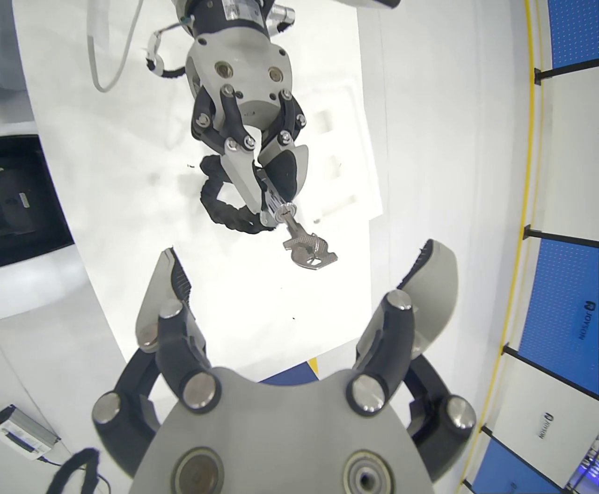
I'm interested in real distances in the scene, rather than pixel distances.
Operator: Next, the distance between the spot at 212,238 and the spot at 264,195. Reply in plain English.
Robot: About 11.8 in.
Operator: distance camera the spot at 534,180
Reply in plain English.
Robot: That's 80.7 in.
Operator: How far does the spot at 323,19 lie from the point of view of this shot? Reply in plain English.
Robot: Maybe 16.6 in.
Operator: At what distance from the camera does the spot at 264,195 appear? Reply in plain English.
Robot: The camera is 6.8 in from the spot at 264,195.
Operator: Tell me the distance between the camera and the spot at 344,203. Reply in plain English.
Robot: About 19.8 in.
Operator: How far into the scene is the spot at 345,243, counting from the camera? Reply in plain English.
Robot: I'd estimate 22.2 in.
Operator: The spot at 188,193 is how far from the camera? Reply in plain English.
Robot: The spot at 188,193 sits about 16.0 in away.
